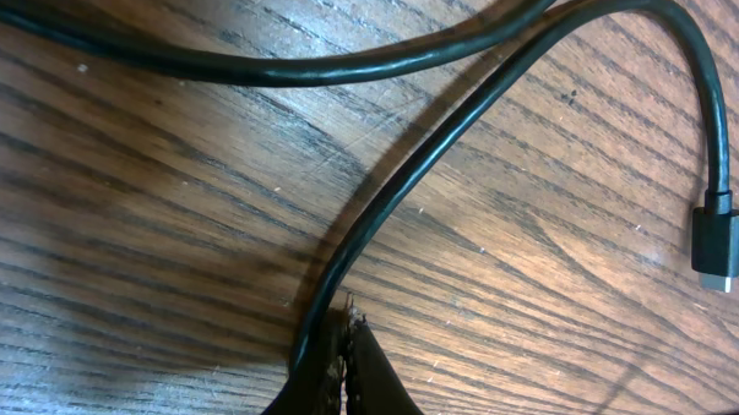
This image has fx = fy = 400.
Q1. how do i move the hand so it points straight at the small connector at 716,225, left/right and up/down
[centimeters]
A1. right 12.4 centimetres / up 0.6 centimetres

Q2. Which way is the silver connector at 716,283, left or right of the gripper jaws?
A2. right

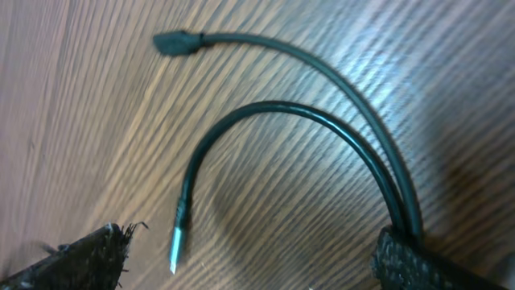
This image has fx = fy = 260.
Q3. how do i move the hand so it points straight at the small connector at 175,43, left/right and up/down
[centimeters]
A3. left 4.4 centimetres / up 6.2 centimetres

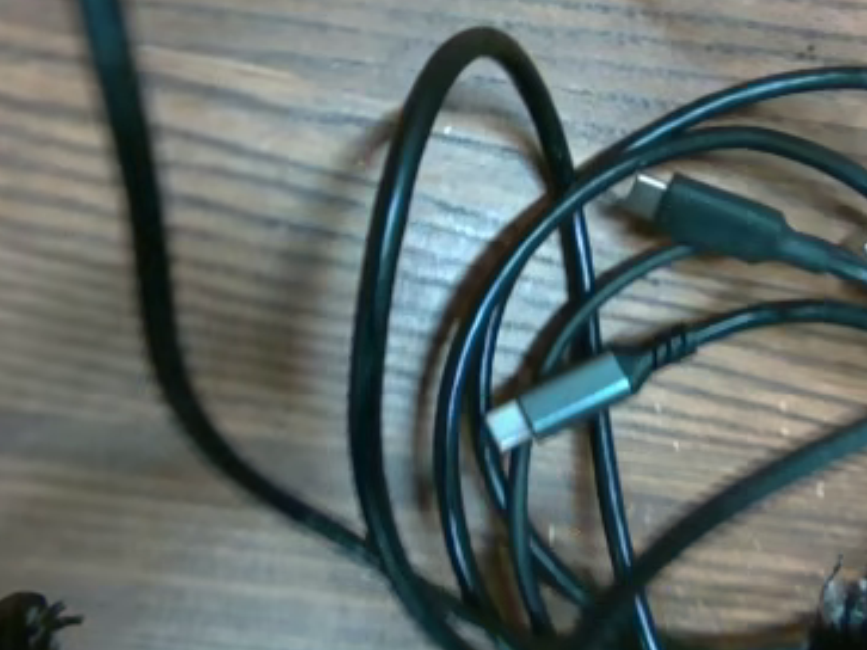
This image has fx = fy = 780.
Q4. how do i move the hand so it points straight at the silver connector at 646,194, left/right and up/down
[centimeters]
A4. right 4.2 centimetres / up 3.4 centimetres

